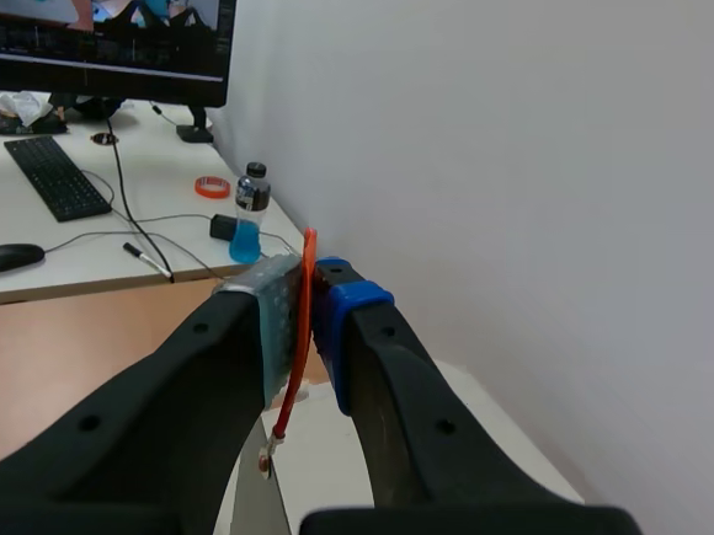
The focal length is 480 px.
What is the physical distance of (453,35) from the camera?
742 mm

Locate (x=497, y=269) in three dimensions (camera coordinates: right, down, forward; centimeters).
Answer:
(21.6, 0.4, 74.0)

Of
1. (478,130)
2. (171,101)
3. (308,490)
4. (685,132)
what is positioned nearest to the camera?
(308,490)

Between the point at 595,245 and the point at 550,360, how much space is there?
182 mm

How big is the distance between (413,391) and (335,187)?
40.04 inches

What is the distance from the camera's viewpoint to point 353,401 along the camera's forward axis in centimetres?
10.1

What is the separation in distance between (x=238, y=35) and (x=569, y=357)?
1.237 metres

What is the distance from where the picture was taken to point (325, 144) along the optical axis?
107.7 centimetres

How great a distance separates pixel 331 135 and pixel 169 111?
85.6 centimetres

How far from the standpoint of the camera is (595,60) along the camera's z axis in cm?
57.4

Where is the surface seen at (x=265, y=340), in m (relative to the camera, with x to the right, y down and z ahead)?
(-0.020, 0.016, 0.106)

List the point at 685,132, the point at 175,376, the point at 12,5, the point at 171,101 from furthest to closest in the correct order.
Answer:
1. the point at 171,101
2. the point at 12,5
3. the point at 685,132
4. the point at 175,376

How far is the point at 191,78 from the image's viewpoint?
4.105 feet

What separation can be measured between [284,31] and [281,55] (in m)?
0.059

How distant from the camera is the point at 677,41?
503mm

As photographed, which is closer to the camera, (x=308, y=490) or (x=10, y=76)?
(x=308, y=490)

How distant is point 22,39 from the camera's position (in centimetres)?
104.2

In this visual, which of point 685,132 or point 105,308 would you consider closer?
point 685,132

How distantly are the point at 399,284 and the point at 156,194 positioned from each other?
2.163 feet

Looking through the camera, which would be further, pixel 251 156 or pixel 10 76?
pixel 251 156

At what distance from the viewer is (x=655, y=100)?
527 millimetres

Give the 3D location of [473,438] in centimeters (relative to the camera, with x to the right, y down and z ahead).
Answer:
(1.5, 2.3, 6.4)

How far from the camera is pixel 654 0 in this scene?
0.515 metres
